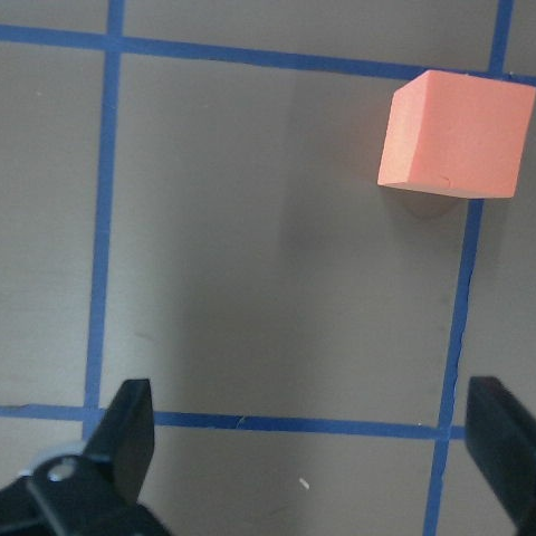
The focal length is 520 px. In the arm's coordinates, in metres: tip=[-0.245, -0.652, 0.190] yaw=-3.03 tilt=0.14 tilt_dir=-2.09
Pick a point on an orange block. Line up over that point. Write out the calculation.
Orange block: at (456, 134)
Spot straight below the gripper: (271, 297)
Gap right in the picture ≈ 0.098 m
Gap up in the picture ≈ 0.096 m
Picture right, in the arm's axes = (cos(yaw), sin(yaw)) = (cos(-3.03), sin(-3.03)) = (-0.994, -0.111)
Picture up, in the arm's axes = (-sin(yaw), cos(yaw)) = (0.111, -0.994)
Move = gap right × picture right + gap up × picture up = 0.098 × (-0.994, -0.111) + 0.096 × (0.111, -0.994) = (-0.087, -0.106) m
Target = tip + move = (-0.245, -0.652) + (-0.087, -0.106) = (-0.332, -0.758) m
Distance to move = √((-0.087)² + (-0.106)²) = 0.137 m
Lined up before moving (within 0.02 m)? 0.137 ≥ 0.02, so no
